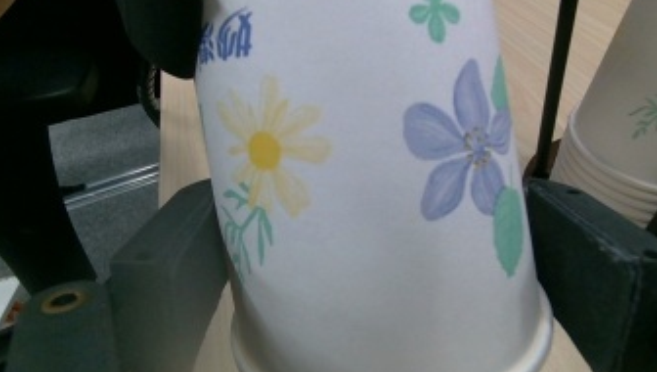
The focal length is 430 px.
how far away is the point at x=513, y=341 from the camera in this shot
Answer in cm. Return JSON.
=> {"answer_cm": 6.4}
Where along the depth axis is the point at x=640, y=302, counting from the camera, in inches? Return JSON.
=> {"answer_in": 2.4}
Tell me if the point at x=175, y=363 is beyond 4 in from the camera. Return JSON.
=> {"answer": false}
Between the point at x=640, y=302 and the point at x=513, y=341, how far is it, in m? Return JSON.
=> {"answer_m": 0.019}
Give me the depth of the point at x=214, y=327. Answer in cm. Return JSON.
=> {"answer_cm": 20.7}
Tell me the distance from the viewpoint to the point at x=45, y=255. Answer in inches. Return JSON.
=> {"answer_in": 16.9}
